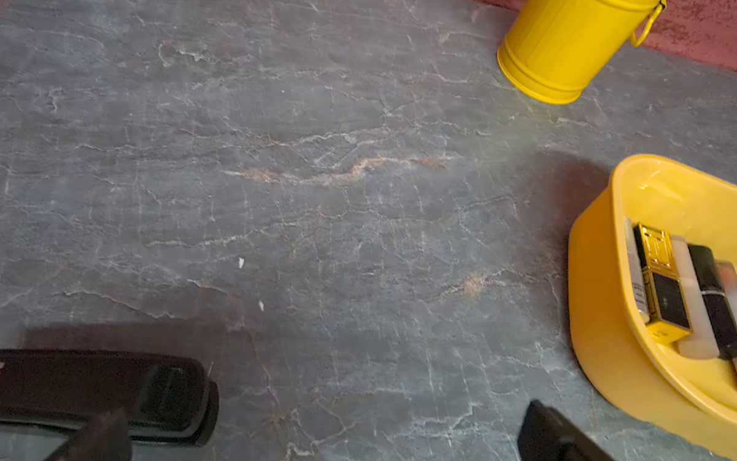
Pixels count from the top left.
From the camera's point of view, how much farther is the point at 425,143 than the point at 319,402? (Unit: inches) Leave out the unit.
4.6
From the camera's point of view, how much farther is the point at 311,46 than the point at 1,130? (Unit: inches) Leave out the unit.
4.9
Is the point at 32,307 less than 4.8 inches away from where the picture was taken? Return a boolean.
False
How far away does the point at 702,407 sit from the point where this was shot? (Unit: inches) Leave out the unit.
8.6
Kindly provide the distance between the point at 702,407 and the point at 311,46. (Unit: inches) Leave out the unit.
13.8
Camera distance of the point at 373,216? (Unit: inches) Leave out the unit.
11.8
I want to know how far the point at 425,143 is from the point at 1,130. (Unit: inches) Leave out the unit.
12.2
